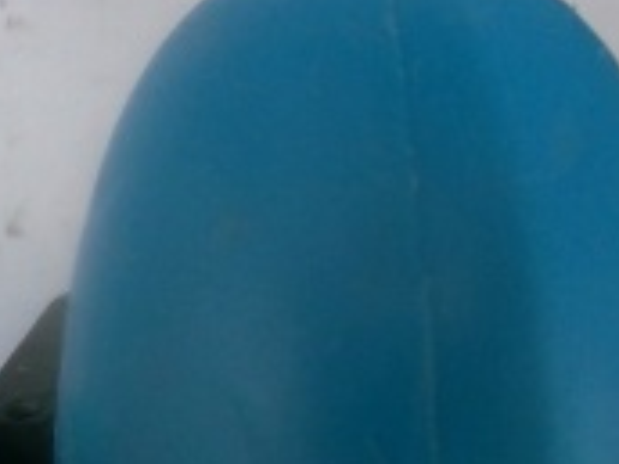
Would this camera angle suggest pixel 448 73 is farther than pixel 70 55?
No

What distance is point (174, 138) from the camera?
0.246ft

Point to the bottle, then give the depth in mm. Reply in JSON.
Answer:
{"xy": [390, 339], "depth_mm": 66}

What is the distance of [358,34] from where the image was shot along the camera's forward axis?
3.03 inches

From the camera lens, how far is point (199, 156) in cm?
7.3

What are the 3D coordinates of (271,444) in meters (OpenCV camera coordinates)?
(-0.003, 0.017, 0.063)

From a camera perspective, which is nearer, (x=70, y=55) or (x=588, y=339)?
(x=588, y=339)

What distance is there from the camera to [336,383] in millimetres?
64

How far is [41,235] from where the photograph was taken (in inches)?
13.85

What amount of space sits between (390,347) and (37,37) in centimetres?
30.6

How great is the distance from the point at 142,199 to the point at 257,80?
1.6 cm

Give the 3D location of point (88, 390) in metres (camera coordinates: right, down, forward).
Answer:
(-0.020, 0.015, 0.070)

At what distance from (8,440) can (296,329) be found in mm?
34

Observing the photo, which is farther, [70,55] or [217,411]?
[70,55]

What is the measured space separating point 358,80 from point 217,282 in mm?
23

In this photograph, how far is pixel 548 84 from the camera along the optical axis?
0.078 m

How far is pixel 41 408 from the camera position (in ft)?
0.258

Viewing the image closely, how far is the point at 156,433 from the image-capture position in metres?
0.065
